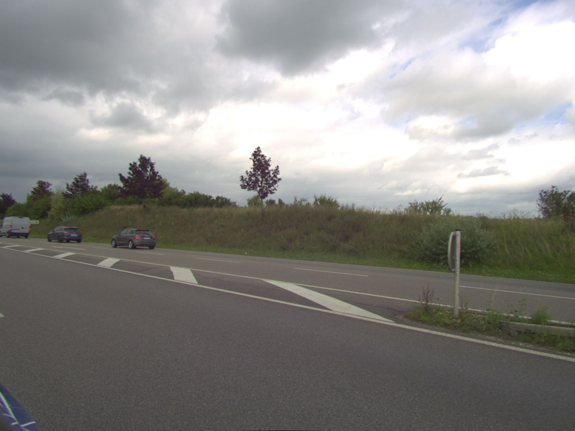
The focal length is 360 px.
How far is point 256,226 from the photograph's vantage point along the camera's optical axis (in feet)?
93.3

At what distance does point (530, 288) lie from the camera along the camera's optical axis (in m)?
9.79

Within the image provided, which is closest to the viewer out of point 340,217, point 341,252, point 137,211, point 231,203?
point 341,252

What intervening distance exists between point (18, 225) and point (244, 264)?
39.5 m

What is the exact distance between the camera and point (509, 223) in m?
18.9

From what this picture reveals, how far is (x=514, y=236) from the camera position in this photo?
1730 centimetres

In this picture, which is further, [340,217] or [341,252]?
[340,217]

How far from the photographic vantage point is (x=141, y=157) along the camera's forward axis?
43.7m

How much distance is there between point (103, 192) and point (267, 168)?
5304cm

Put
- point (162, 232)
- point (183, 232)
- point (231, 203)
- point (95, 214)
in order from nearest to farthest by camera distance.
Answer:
point (183, 232) < point (162, 232) < point (231, 203) < point (95, 214)

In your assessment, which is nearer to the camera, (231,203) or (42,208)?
(231,203)

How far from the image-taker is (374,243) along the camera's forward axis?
2052 centimetres

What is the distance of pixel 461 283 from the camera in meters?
10.5

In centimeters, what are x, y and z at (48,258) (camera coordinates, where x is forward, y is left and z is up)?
(1552, 1042, -181)

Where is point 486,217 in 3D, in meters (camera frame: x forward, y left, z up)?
(18.89, -10.39, -0.08)

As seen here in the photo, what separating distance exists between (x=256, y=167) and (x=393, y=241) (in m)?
13.0

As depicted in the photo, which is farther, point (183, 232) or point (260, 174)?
point (183, 232)

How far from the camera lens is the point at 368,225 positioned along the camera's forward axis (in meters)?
22.6

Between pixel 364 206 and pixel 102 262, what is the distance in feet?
59.4

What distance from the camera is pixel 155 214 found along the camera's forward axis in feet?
139

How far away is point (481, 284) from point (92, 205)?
186ft

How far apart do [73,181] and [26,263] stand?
48989mm

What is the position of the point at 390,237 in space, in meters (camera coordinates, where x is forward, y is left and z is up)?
(19.98, -5.73, -1.17)
